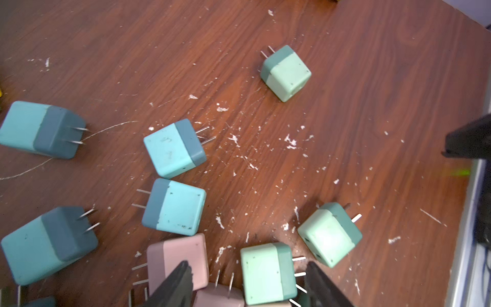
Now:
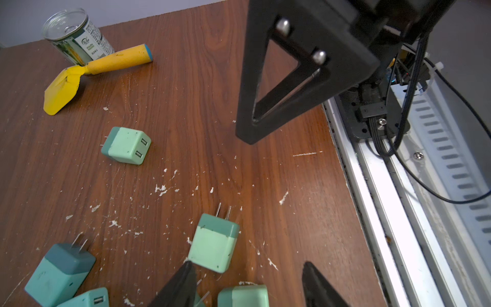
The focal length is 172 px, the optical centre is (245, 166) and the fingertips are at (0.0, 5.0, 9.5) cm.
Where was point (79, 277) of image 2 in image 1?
[190, 166]
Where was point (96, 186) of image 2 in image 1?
[230, 88]
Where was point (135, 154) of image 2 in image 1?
[292, 91]
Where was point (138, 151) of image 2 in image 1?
[294, 90]
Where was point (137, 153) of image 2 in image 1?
[292, 91]
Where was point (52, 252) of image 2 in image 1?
[183, 125]
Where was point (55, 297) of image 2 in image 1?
[170, 170]
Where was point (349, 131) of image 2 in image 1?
[480, 228]
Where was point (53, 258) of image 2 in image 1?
[184, 133]
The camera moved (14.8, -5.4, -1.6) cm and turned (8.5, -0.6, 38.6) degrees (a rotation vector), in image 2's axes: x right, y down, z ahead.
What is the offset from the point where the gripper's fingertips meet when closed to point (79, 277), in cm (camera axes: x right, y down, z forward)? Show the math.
Same point in image 1: (190, 166)
Lens distortion: small
With the camera's turn undone = (190, 166) rotated by (-8.5, 0.6, -38.6) degrees = (211, 225)
Disparity in x = 211 - 79 = 132 px
Pixels from centre = 211 - 245 = -34 px
Depth = (focal length * move right - pixels from centre * move ahead) / disparity = (172 * 14.8 - (-34) * (-1.6)) / 132 = (2545.6 - 54.4) / 132 = 2491.2 / 132 = 18.9 cm
Right of the camera ~ -18.4 cm
Down from the camera ~ 11.4 cm
Offset = (right, down, depth) - fingertips = (-18.4, 11.4, 18.9) - (0.0, 5.0, 9.5) = (-18.4, 6.4, 9.4) cm
Between the fingers? no
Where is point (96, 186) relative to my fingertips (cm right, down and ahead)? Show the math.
Same point in image 1: (230, 88)
Lens distortion: small
With the camera's turn undone = (230, 88) rotated by (-8.5, 0.6, -38.6) degrees = (197, 139)
Disparity in x = 197 - 96 = 101 px
Pixels from centre = 197 - 245 = -48 px
Depth = (focal length * move right - pixels from centre * move ahead) / disparity = (172 * 14.8 - (-48) * (-1.6)) / 101 = (2545.6 - 76.8) / 101 = 2468.8 / 101 = 24.4 cm
Right of the camera ~ -21.2 cm
Down from the camera ~ 2.6 cm
Offset = (right, down, depth) - fingertips = (-21.2, 2.6, 24.4) - (0.0, 5.0, 9.5) = (-21.2, -2.4, 14.9) cm
Between the fingers? no
